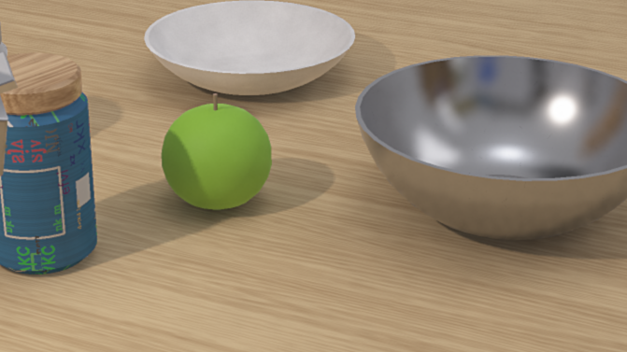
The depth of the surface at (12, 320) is 0.745m.
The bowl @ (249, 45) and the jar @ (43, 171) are 0.373m apart.
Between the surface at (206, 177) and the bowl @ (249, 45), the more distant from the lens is the bowl @ (249, 45).
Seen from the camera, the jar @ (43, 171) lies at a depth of 0.756m.
